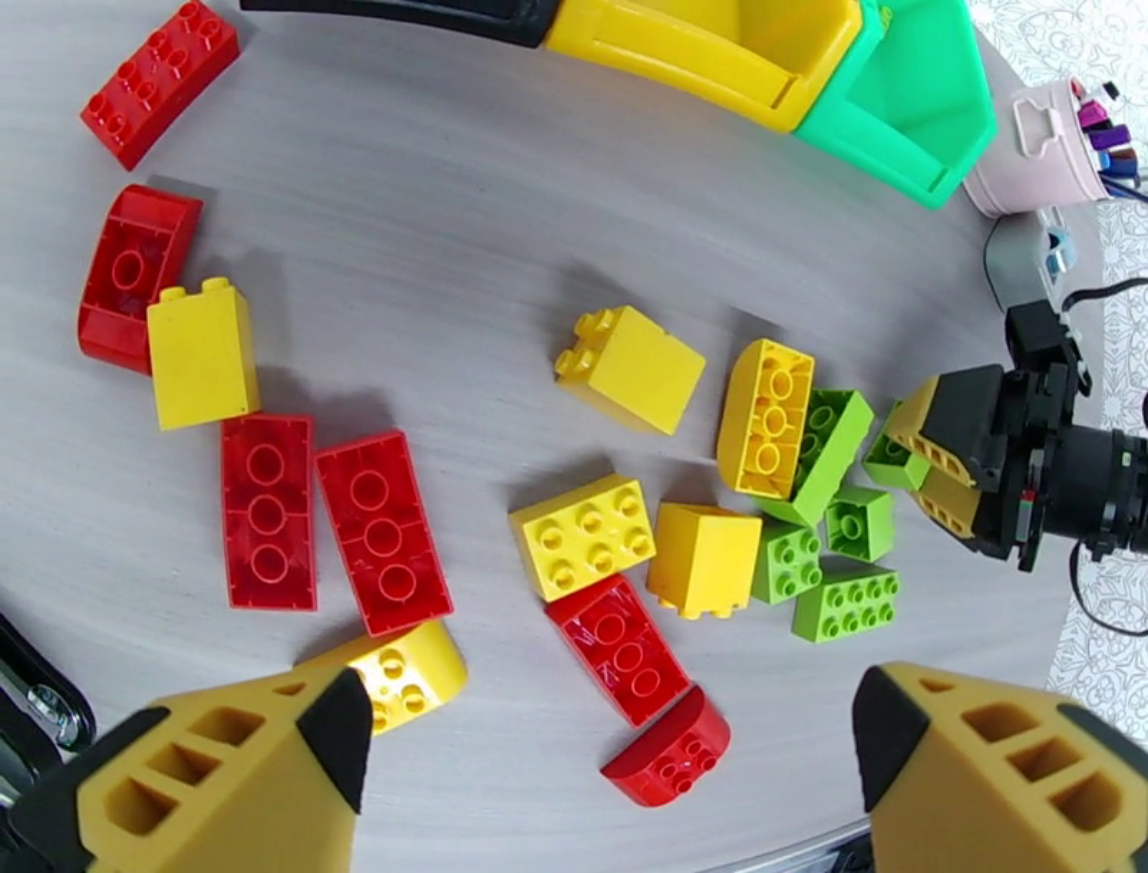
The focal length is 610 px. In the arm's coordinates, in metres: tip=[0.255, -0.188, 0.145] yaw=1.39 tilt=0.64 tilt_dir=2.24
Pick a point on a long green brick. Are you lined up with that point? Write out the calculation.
Long green brick: pixel (838, 419)
Spot straight below the gripper: (443, 567)
Gap right in the image ≈ 0.180 m
Gap up in the image ≈ 0.050 m
Image right, in the arm's axes = (cos(yaw), sin(yaw)) = (cos(1.39), sin(1.39)) = (0.180, 0.984)
Image up, in the arm's axes = (-sin(yaw), cos(yaw)) = (-0.984, 0.180)
Move = gap right × image right + gap up × image up = 0.180 × (0.180, 0.984) + 0.050 × (-0.984, 0.180) = (-0.017, 0.186) m
Goal = tip + move = (0.255, -0.188) + (-0.017, 0.186) = (0.238, -0.002) m
Distance to move = √((-0.017)² + 0.186²) = 0.187 m
Lined up (within 0.02 m)? 0.187 ≥ 0.02, so no
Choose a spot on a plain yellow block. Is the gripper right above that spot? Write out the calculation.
Plain yellow block: pixel (205, 379)
Spot straight below the gripper: (443, 567)
Gap right in the image ≈ -0.078 m
Gap up in the image ≈ 0.061 m
Image right, in the arm's axes = (cos(yaw), sin(yaw)) = (cos(1.39), sin(1.39)) = (0.180, 0.984)
Image up, in the arm's axes = (-sin(yaw), cos(yaw)) = (-0.984, 0.180)
Move = gap right × image right + gap up × image up = -0.078 × (0.180, 0.984) + 0.061 × (-0.984, 0.180) = (-0.074, -0.066) m
Goal = tip + move = (0.255, -0.188) + (-0.074, -0.066) = (0.181, -0.254) m
Distance to move = √((-0.074)² + (-0.066)²) = 0.099 m
Lined up (within 0.02 m)? 0.099 ≥ 0.02, so no
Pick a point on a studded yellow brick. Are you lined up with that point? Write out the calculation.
Studded yellow brick: pixel (583, 534)
Spot straight below the gripper: (443, 567)
Gap right in the image ≈ 0.051 m
Gap up in the image ≈ 0.008 m
Image right, in the arm's axes = (cos(yaw), sin(yaw)) = (cos(1.39), sin(1.39)) = (0.180, 0.984)
Image up, in the arm's axes = (-sin(yaw), cos(yaw)) = (-0.984, 0.180)
Move = gap right × image right + gap up × image up = 0.051 × (0.180, 0.984) + 0.008 × (-0.984, 0.180) = (0.001, 0.052) m
Goal = tip + move = (0.255, -0.188) + (0.001, 0.052) = (0.256, -0.136) m
Distance to move = √(0.001² + 0.052²) = 0.052 m
Lined up (within 0.02 m)? 0.052 ≥ 0.02, so no
